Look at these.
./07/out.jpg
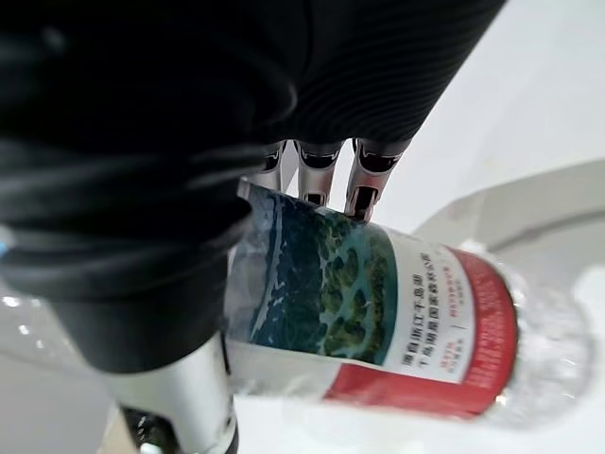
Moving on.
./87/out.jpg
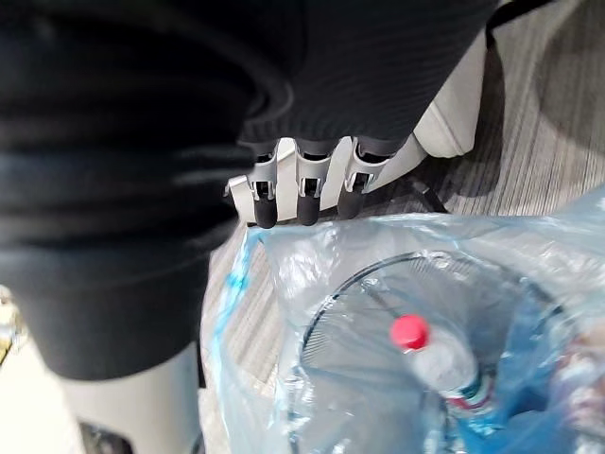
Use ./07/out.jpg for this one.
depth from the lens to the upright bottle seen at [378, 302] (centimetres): 8.8
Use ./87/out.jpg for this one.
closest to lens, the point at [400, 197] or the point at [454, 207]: point at [454, 207]
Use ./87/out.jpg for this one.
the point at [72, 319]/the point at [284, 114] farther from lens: point at [284, 114]
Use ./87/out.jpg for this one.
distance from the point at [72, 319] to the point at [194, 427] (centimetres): 3.7
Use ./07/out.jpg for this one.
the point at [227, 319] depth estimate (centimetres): 7.6
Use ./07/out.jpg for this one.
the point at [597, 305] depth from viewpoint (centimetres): 11.1
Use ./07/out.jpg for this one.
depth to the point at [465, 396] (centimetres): 9.6
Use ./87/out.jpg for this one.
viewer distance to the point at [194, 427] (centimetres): 6.5
